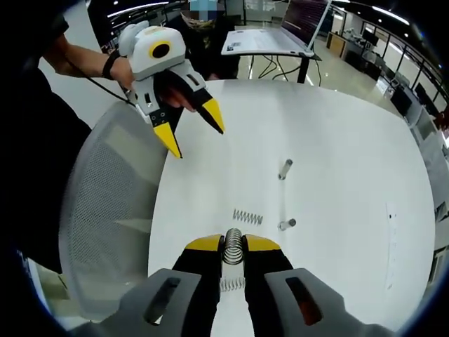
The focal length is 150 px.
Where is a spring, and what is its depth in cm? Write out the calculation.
Position in the image: (240, 215)
Opposite edges: (233, 213), (262, 221)
Span in the image = √((262 - 233)² + (221 - 213)²) = 30 px
Real span ≈ 5.4 cm
Depth = focal length × real span / span in the image = 150 × 5.4 / 30 = 27.0 cm
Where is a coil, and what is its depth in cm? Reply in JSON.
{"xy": [228, 284], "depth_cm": 20.0}
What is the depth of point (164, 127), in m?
0.161
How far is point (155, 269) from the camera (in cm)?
21.5
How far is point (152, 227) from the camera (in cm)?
25.4
